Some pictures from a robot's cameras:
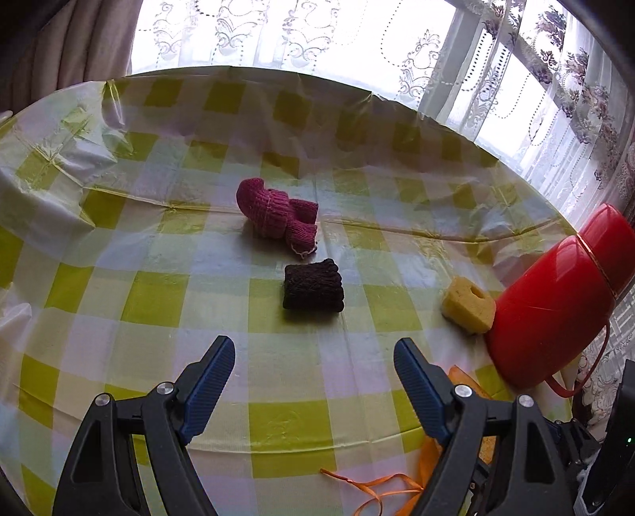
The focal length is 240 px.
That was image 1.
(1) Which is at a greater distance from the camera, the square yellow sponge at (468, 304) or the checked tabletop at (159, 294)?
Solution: the square yellow sponge
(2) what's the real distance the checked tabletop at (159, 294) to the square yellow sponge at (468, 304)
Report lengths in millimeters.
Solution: 308 mm
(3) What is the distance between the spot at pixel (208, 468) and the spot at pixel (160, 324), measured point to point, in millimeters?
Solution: 116 mm
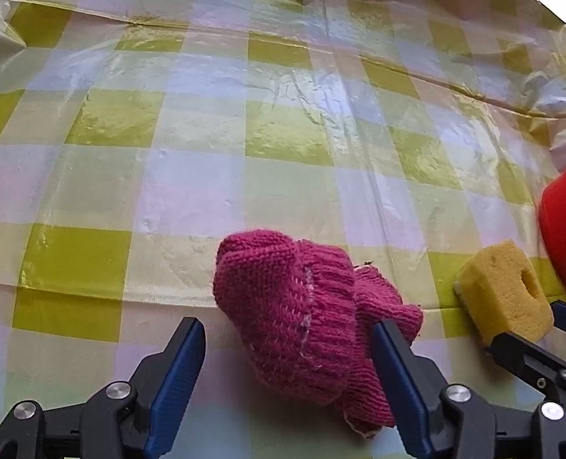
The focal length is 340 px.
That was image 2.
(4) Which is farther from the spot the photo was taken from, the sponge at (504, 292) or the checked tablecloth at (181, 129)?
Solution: the checked tablecloth
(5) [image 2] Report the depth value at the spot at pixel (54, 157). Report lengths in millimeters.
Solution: 167 mm
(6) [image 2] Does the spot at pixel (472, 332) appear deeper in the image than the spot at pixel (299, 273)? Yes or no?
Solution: yes
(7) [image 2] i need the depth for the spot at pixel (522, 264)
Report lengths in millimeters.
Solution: 178 mm
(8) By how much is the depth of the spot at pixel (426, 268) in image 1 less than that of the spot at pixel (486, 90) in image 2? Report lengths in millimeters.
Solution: 52 mm
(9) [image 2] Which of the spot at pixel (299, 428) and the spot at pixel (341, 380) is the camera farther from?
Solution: the spot at pixel (299, 428)
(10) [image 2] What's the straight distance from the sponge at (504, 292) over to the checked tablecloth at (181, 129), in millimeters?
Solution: 215 mm
